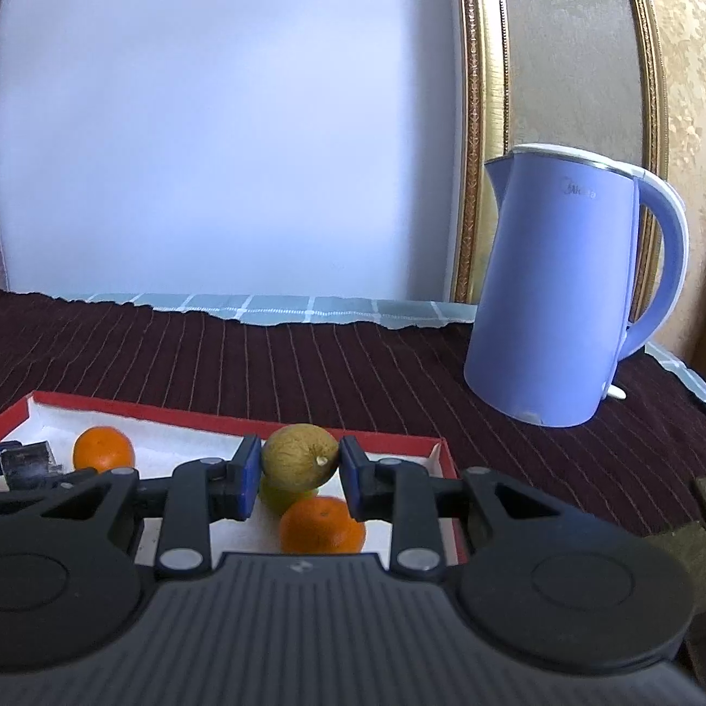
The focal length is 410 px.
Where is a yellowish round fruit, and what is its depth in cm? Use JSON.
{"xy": [299, 456], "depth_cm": 12.9}
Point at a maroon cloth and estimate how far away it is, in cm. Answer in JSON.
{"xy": [628, 466], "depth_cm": 24.0}
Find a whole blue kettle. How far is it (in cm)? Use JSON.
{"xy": [552, 332], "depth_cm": 28.5}
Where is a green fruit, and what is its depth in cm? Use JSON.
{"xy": [278, 501], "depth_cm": 21.4}
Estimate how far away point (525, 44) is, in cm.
45.3
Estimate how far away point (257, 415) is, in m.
0.325
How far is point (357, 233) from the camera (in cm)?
75.9
